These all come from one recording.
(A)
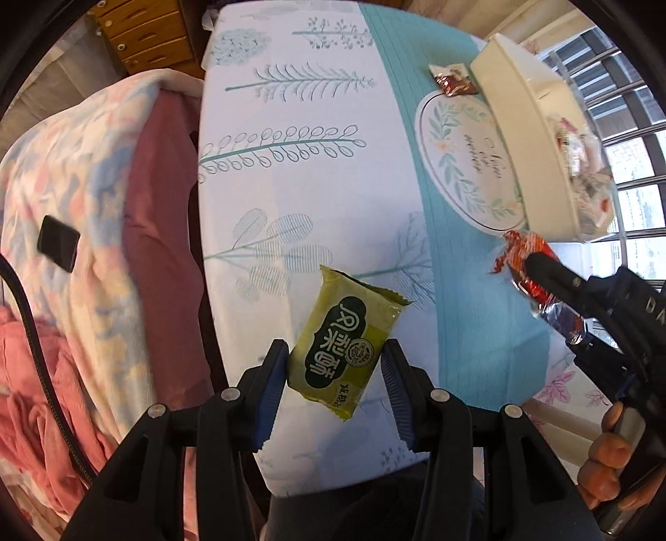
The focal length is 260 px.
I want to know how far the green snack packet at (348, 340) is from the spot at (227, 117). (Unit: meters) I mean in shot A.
Estimated: 0.234 metres.
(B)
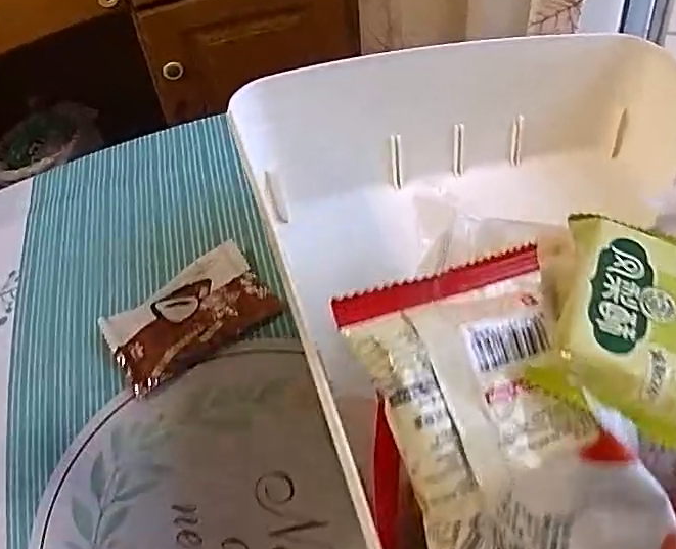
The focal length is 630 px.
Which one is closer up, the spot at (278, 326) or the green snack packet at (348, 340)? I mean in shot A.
The green snack packet at (348, 340).
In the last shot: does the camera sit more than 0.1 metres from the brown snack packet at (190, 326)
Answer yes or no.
Yes.
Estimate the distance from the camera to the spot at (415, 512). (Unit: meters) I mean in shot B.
About 0.174 metres.
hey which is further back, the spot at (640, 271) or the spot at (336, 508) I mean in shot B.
Looks like the spot at (336, 508).
